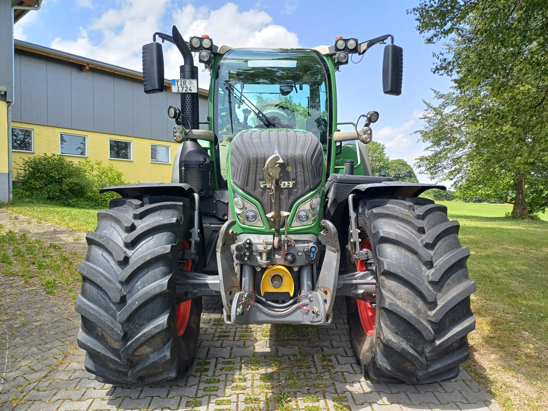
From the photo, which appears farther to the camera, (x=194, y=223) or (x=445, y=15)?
(x=445, y=15)

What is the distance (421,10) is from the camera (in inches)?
271

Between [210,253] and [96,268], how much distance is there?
3.66 feet

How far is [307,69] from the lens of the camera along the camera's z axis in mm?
3963

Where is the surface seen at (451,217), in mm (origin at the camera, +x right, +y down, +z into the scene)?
(9409, 643, 20672)

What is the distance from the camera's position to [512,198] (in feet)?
78.7

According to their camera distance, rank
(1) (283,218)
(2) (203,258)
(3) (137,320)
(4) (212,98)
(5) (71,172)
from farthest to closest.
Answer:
(5) (71,172)
(4) (212,98)
(2) (203,258)
(1) (283,218)
(3) (137,320)

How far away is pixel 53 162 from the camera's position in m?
14.8

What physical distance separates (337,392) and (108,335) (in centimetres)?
155

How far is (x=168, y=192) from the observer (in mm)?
3008

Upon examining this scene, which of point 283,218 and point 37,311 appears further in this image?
point 37,311

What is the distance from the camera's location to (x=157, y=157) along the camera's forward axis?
19.4 meters

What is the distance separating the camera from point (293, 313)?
247 centimetres

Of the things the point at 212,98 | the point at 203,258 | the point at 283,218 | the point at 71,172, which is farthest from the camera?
the point at 71,172

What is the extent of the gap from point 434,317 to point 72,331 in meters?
3.34

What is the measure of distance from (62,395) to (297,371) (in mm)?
1643

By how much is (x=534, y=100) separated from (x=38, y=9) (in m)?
15.7

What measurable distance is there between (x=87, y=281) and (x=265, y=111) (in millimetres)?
2249

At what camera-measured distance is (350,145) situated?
4.80 m

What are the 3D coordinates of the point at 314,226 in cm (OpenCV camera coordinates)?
(28, 15, 276)

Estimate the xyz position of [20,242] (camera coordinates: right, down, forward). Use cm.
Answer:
(-491, 72, 757)

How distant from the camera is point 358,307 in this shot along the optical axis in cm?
313

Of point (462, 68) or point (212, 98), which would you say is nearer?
point (212, 98)
